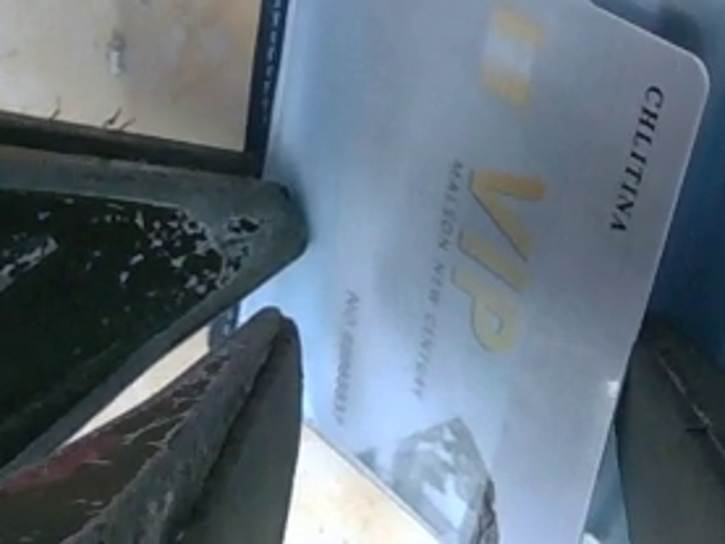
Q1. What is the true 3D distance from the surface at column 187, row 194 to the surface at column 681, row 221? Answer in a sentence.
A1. A straight line from the surface at column 187, row 194 to the surface at column 681, row 221 would be 67 mm long.

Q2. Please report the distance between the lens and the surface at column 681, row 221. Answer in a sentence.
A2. The distance from the camera to the surface at column 681, row 221 comes out to 136 mm.

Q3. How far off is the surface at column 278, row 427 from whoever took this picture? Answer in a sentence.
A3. From the viewpoint of this photo, the surface at column 278, row 427 is 133 mm away.

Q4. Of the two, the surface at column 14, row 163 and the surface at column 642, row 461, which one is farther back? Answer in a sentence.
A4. Comparing the surface at column 642, row 461 and the surface at column 14, row 163, the more distant object is the surface at column 14, row 163.

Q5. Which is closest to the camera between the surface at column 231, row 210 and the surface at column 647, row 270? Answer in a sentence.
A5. Of the two, the surface at column 231, row 210 and the surface at column 647, row 270, the one nearest the camera is the surface at column 647, row 270.

